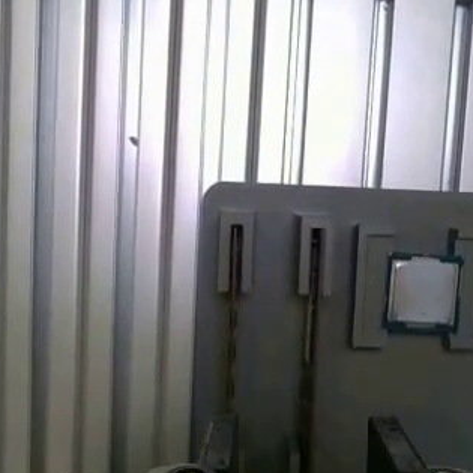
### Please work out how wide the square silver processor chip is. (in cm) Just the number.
3.3

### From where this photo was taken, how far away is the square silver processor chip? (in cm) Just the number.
27.8

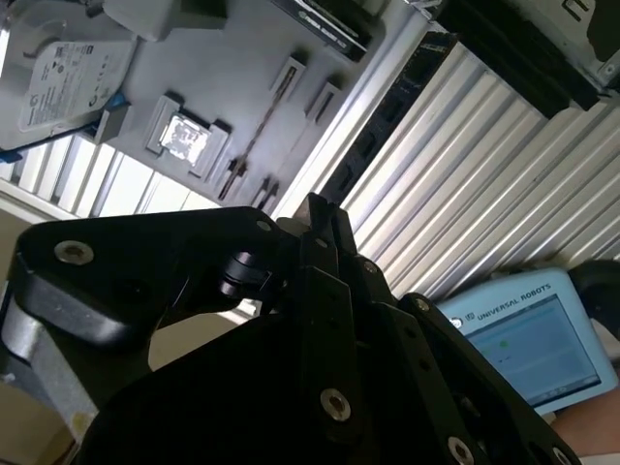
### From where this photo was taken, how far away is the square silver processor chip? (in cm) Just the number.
34.0

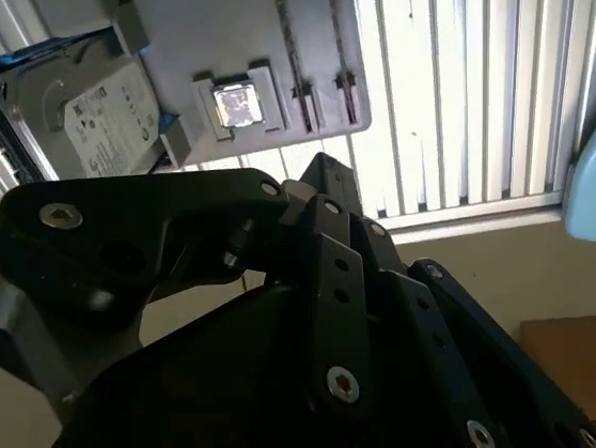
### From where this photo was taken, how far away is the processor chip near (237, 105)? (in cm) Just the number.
34.1

